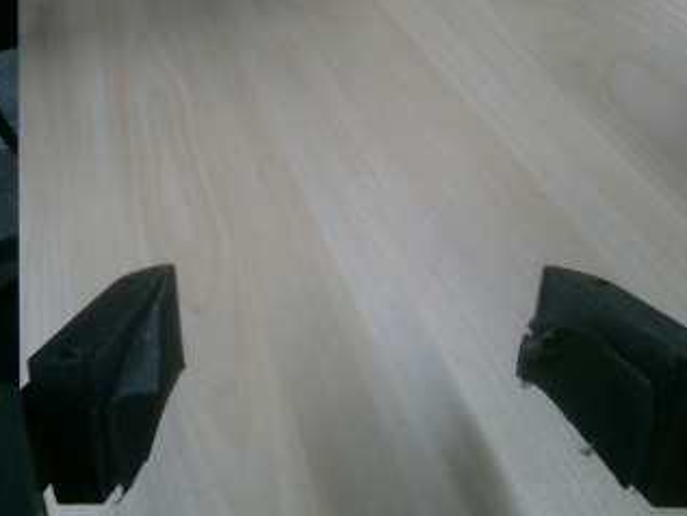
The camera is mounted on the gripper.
Prompt: How far is point (x=170, y=209) located from point (x=328, y=209) (cm)? Just the number.
Response: 6.1

Prompt: How far is point (x=63, y=33) located from point (x=480, y=50) (cm)? Just the number.
Response: 22.0

Prompt: How far is point (x=226, y=402) located from point (x=620, y=185) (cm)? Just the number.
Response: 15.3

Prompt: Please report the distance between the lens and point (x=170, y=209). [cm] Just the number.
Response: 17.7

Prompt: camera to point (x=265, y=211) distance pls
[cm] Just the number.
Response: 17.4

Prompt: Which is closest to the camera between point (x=328, y=209) and point (x=480, y=50)?
Response: point (x=328, y=209)

Prompt: In this picture, how far from the camera is point (x=620, y=185) (cm)? Just the number.
Response: 17.3

Prompt: Which is further into the scene, point (x=226, y=402) or point (x=63, y=33)?
Response: point (x=63, y=33)

